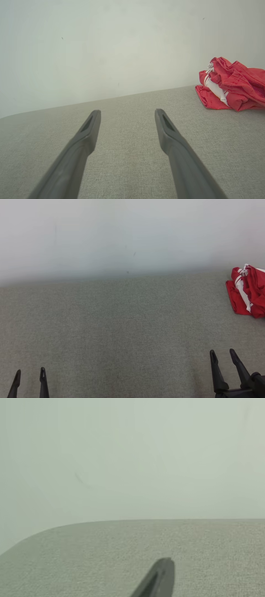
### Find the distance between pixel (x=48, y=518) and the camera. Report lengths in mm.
Estimated at 767 mm.

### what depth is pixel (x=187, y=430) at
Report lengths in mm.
I'd estimate 630 mm.

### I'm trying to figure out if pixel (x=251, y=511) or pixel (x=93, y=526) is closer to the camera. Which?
Pixel (x=93, y=526), by the look of it.

